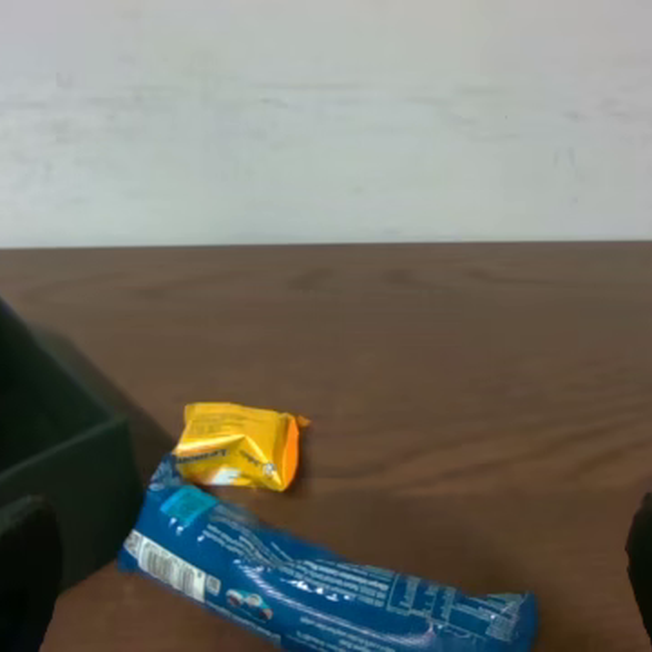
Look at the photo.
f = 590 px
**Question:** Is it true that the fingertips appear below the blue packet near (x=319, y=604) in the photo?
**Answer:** No.

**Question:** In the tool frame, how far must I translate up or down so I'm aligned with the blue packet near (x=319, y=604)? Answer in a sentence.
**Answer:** In the tool frame, the vertical correction needed to align with the blue packet near (x=319, y=604) is 11.8 cm down.

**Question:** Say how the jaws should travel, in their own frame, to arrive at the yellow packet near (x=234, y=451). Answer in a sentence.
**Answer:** Move 5.7 cm to the left, 11.8 cm down and 18.0 cm forward.

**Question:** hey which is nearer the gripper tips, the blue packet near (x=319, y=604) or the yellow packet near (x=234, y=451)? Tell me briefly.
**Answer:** Should be the blue packet.

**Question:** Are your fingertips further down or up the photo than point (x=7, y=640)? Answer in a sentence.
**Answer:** The fingertips are further up in the photo.

